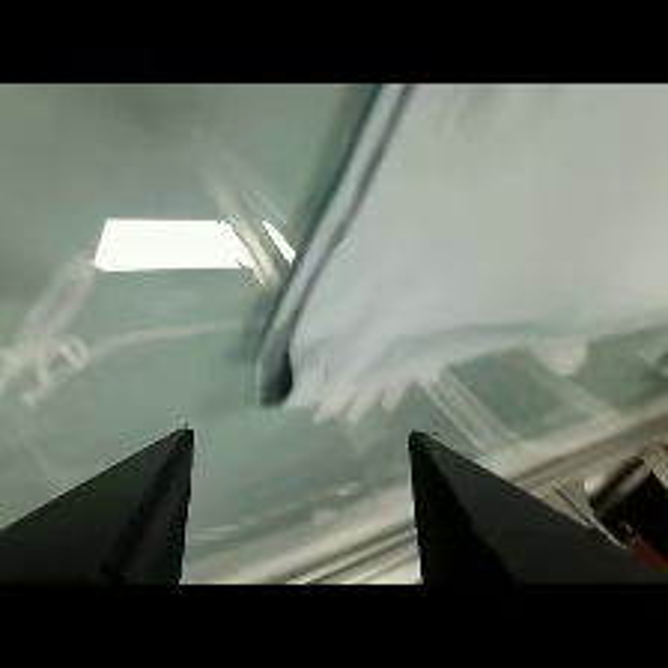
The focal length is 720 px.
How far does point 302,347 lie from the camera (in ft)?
0.78

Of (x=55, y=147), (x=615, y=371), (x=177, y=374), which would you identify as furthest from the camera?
(x=615, y=371)

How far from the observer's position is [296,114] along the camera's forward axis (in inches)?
6.80

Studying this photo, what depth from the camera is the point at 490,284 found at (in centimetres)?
28.3

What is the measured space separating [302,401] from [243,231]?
91 mm

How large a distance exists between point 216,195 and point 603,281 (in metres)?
0.23

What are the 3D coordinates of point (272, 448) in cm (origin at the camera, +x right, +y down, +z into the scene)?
(-1.5, 3.9, 27.3)

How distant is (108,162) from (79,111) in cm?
1.3

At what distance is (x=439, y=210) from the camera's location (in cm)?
23.1

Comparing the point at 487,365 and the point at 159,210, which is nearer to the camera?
the point at 159,210

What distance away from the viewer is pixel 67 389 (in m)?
0.19

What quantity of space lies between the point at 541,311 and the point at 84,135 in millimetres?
238

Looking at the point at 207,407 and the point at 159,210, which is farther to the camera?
the point at 207,407

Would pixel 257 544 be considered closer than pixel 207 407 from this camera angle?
No

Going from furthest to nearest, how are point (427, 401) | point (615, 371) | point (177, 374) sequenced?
point (615, 371) > point (427, 401) > point (177, 374)

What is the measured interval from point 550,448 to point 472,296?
0.813 ft

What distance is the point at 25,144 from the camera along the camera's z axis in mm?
140

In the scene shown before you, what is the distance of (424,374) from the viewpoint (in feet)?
1.00

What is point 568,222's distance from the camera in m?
0.28

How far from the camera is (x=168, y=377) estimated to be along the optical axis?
0.21m

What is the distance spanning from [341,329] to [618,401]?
0.34 m

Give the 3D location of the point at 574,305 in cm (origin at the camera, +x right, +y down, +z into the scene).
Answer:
(12.6, -1.9, 34.4)

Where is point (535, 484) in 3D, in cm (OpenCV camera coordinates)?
(16.6, 10.3, 53.0)
